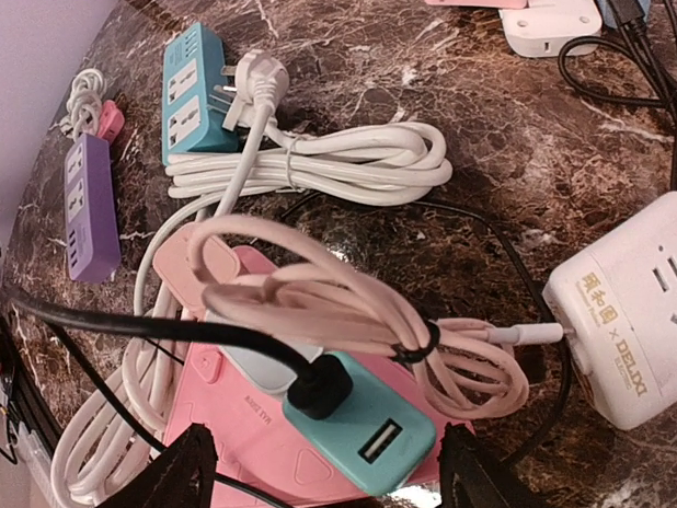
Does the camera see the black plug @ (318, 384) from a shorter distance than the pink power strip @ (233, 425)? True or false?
True.
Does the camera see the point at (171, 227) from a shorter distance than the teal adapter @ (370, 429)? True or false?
False.
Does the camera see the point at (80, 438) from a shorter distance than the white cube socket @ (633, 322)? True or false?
False.
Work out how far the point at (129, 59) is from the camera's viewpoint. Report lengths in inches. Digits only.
16.4
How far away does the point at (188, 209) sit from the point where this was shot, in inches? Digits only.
8.9
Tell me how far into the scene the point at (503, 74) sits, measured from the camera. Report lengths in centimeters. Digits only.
17.6
